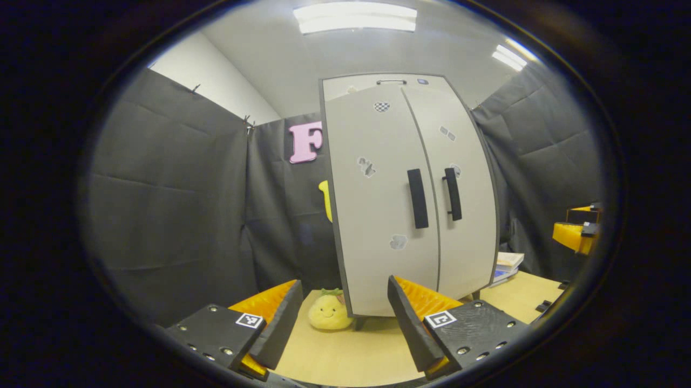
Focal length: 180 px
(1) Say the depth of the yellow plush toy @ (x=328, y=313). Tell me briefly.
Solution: Roughly 54.7 centimeters.
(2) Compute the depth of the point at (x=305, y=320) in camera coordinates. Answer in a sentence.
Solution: The camera is 61.2 centimeters from the point at (x=305, y=320).
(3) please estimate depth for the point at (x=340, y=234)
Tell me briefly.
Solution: Roughly 50.2 centimeters.
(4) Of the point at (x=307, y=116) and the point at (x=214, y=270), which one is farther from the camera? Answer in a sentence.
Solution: My answer is the point at (x=307, y=116).
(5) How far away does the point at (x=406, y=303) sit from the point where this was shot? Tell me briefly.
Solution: Looks like 9.5 centimeters.
